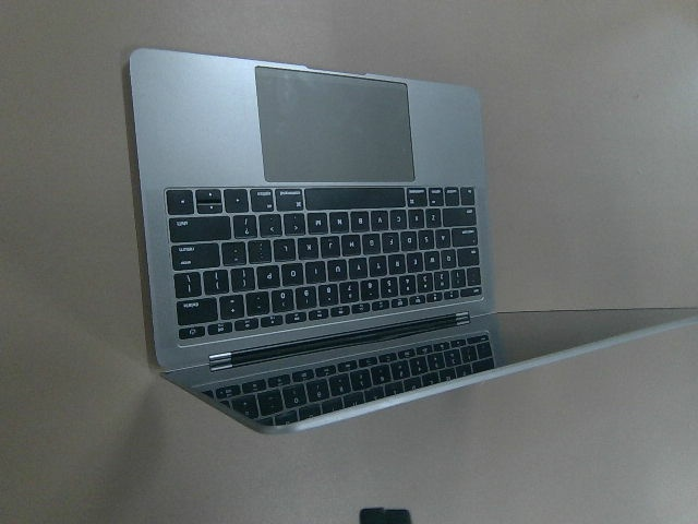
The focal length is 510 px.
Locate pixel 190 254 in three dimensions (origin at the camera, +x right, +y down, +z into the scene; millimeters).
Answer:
(-107, -7, 343)

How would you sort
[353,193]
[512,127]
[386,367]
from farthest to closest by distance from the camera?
[512,127]
[353,193]
[386,367]

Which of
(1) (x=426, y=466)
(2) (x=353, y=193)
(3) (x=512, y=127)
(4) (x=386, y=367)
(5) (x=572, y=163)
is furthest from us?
(5) (x=572, y=163)

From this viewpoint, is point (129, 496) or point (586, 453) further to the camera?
point (586, 453)

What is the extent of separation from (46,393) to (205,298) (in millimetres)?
109

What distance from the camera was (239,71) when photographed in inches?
14.26

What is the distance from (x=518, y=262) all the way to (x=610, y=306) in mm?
158

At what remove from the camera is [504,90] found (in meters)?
0.51

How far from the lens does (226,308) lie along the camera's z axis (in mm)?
354

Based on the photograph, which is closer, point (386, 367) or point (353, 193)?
point (386, 367)

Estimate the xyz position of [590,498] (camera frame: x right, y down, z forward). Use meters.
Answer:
(0.269, 0.260, 0.564)

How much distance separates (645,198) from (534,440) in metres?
0.33

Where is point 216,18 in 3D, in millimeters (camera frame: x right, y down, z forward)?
(-95, -177, 363)

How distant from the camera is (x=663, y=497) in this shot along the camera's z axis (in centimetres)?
63.6

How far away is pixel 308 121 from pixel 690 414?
2.101 ft

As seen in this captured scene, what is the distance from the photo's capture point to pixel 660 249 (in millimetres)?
639

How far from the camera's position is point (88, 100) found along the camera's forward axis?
321 mm

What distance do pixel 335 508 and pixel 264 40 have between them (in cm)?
36.7

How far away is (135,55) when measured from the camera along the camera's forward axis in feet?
1.08

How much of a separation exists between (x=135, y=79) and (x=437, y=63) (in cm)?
26.6

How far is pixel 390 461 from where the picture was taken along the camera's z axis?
0.43 m

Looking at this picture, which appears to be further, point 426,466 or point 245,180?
point 426,466

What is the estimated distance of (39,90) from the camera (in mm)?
308
